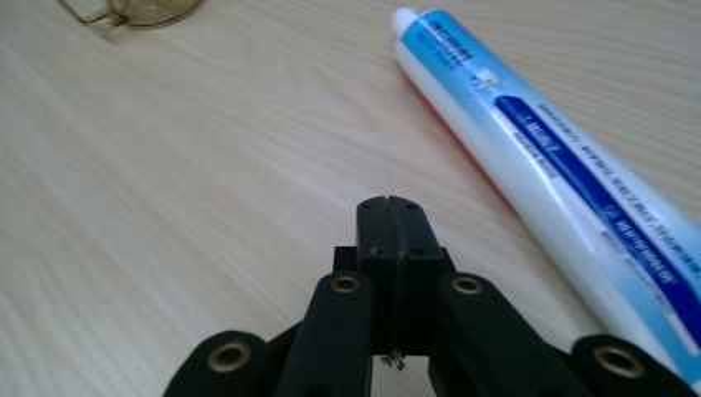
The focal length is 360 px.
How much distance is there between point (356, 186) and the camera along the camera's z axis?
0.170m

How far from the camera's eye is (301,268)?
150 millimetres

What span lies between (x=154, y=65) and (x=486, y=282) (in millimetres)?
255

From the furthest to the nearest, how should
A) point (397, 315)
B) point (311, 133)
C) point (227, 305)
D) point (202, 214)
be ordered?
point (311, 133) > point (202, 214) > point (227, 305) > point (397, 315)

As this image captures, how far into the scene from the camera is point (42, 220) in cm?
17.8

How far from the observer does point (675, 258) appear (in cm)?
11.1

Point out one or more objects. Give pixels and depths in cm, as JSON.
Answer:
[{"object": "toothpaste tube", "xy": [544, 157], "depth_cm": 13.5}]

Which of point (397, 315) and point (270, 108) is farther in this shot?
point (270, 108)

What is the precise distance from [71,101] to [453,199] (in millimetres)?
243

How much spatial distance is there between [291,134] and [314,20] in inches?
4.21

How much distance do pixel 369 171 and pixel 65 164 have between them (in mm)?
170

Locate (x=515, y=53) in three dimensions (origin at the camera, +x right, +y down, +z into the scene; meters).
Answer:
(0.098, -0.086, 0.210)

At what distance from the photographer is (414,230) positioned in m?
0.087

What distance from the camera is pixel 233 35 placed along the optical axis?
24.9 centimetres

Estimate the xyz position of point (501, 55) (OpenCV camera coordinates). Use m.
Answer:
(0.090, -0.085, 0.210)

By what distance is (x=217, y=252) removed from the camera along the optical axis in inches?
6.24

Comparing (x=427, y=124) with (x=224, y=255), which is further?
(x=427, y=124)

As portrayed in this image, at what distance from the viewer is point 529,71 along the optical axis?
0.200 m
